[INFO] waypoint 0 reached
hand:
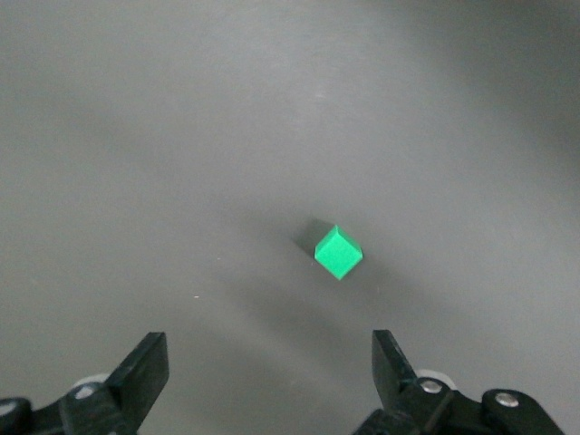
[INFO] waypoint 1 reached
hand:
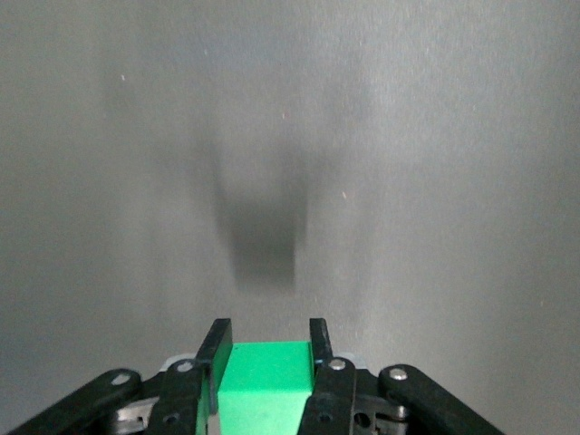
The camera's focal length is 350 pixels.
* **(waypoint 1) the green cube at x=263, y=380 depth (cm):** 12.4
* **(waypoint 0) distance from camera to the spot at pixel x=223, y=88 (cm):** 35.9
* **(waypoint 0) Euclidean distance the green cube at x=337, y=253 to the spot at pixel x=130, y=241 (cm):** 23.9
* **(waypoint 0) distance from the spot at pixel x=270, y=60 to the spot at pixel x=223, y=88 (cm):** 5.5
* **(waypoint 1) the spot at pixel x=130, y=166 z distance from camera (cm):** 19.8
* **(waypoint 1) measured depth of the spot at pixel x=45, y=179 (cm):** 20.2
